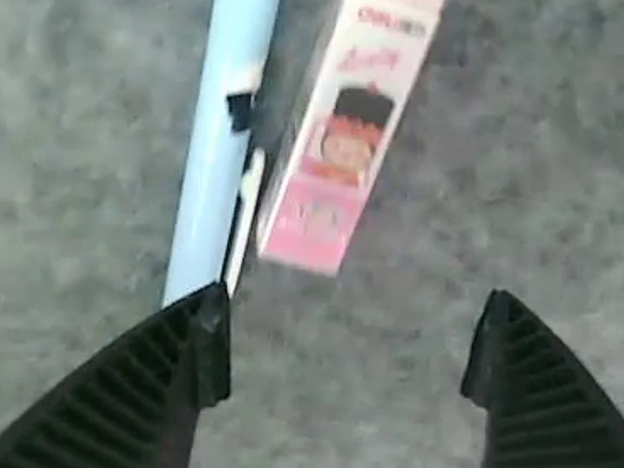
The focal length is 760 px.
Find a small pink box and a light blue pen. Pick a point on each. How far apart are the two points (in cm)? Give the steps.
Small pink box: pixel (350, 131), depth ≈ 13.4 cm
Light blue pen: pixel (250, 38), depth ≈ 13.3 cm
Gap across the image ≈ 2.4 cm
Depth gap = 13.4 - 13.3 = 0.1 cm
Straight-line distance = √(gap across the image² + depth gap²) = √(2.4² + 0.1²) = 2.4 cm
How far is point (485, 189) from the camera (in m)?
0.156
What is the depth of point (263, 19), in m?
0.133
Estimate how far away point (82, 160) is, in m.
0.153
